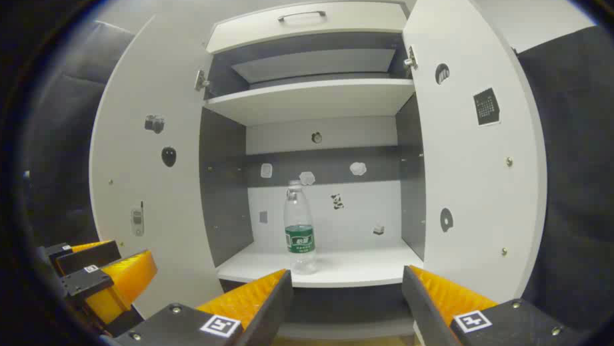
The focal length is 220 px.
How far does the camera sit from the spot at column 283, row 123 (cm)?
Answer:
Close to 68.9 cm.
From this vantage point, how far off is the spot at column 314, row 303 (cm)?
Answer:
The spot at column 314, row 303 sits about 53.2 cm away.
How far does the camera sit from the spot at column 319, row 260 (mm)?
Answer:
487 mm from the camera.
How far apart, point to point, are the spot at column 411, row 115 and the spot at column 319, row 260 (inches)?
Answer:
~18.5 in
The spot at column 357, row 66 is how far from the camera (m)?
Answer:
It's 0.611 m away.
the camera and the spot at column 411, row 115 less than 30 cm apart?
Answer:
No.
